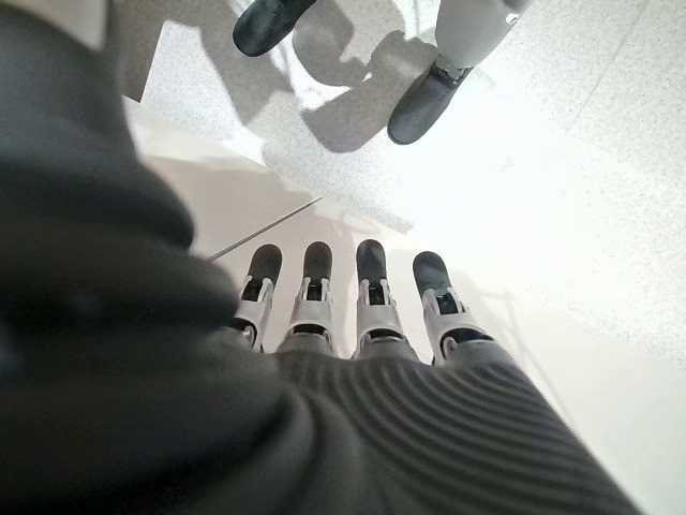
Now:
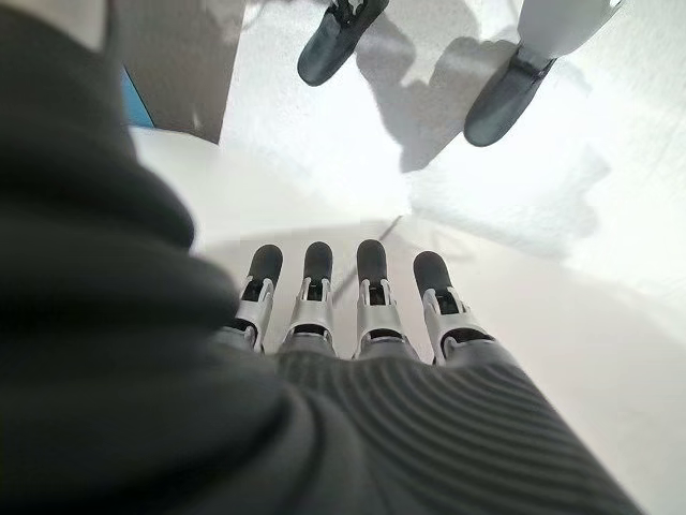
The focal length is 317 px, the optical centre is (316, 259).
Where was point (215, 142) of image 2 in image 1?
[138, 97]
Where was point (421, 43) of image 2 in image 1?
[357, 35]
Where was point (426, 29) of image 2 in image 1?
[361, 21]
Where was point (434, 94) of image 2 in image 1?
[364, 87]
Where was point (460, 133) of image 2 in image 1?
[384, 128]
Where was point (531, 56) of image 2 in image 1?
[446, 65]
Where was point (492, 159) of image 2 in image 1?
[412, 157]
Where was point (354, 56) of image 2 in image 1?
[292, 34]
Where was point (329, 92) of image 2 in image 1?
[264, 67]
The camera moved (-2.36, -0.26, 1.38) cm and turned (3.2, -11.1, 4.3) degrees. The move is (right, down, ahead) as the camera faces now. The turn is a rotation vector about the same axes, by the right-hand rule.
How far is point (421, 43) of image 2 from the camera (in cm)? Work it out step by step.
In image 1: (357, 35)
Lens distortion: small
Corrected for the turn = (357, 35) rotated by (-3.2, 11.1, -4.3) degrees = (402, 48)
Shift in x = 402 − 421 = -19 px
Pixels from centre = 402 − 316 = 86 px
Depth = (focal length × move right − pixels from centre × move ahead) / shift = (317 × (-2.36) − 86 × 1.38) / (-19) = (-748.12 − 118.68) / (-19) = -866.8 / (-19) = 45.6 cm
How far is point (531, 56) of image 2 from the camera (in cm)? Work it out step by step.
In image 1: (446, 65)
Lens distortion: small
Corrected for the turn = (446, 65) rotated by (-3.2, 11.1, -4.3) degrees = (503, 59)
Shift in x = 503 − 531 = -28 px
Pixels from centre = 503 − 316 = 187 px
Depth = (focal length × move right − pixels from centre × move ahead) / shift = (317 × (-2.36) − 187 × 1.38) / (-28) = (-748.12 − 258.06) / (-28) = -1006.18 / (-28) = 35.9 cm
